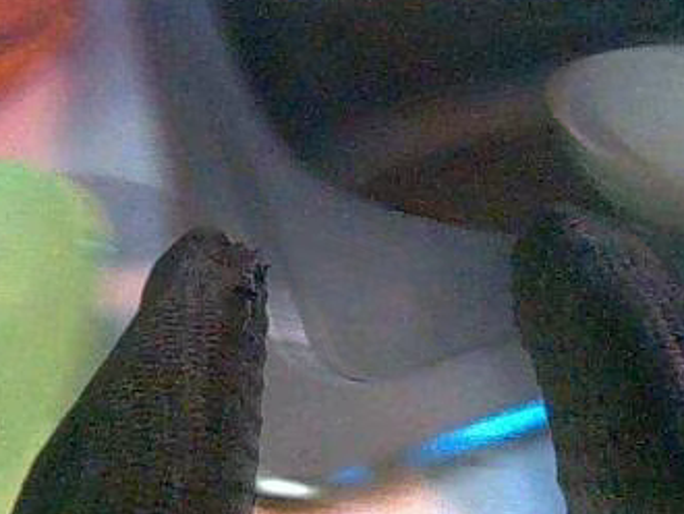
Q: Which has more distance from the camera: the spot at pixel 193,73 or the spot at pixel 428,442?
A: The more distant is the spot at pixel 193,73.
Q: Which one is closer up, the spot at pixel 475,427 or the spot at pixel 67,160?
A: Pretty sure it's the spot at pixel 475,427.
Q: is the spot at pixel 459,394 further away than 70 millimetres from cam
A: Yep
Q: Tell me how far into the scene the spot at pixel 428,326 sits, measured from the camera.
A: 181 millimetres from the camera.
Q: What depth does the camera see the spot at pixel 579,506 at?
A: 84 millimetres from the camera.
